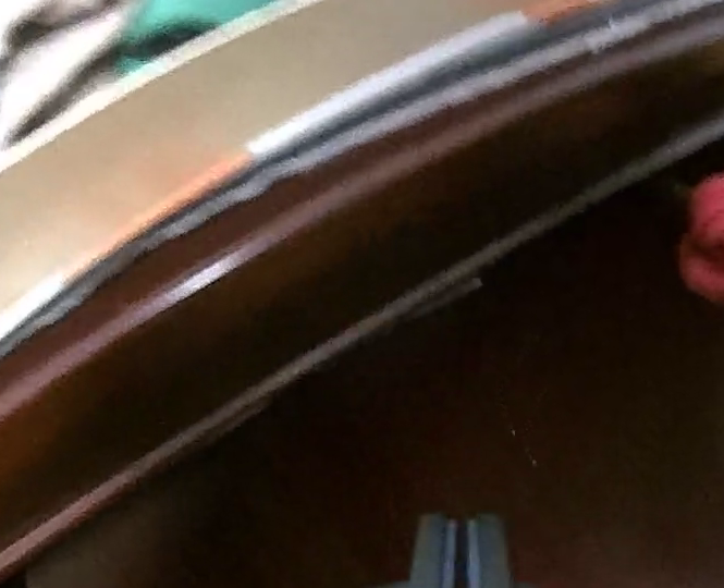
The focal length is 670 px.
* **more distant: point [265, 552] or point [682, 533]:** point [265, 552]
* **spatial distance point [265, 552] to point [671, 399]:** 8 inches
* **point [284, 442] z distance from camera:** 12 inches
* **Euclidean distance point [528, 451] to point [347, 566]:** 4 inches
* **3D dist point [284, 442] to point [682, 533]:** 7 inches
